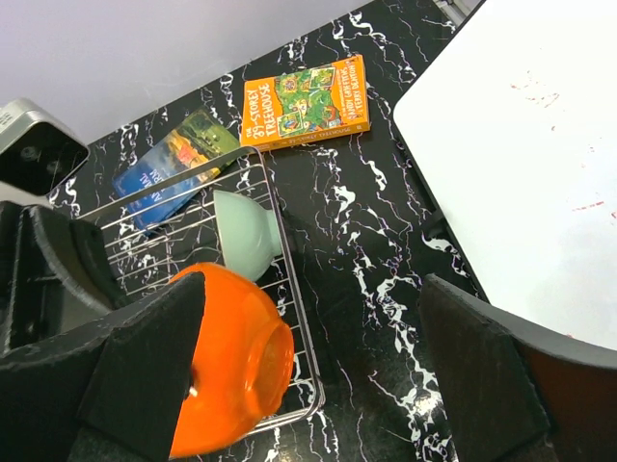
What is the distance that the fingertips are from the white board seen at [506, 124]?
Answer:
About 33.0 centimeters from the white board seen at [506, 124].
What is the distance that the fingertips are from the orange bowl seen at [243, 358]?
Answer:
About 7.7 centimeters from the orange bowl seen at [243, 358].
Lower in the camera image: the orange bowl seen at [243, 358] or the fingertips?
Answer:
The orange bowl seen at [243, 358] is lower in the camera image.
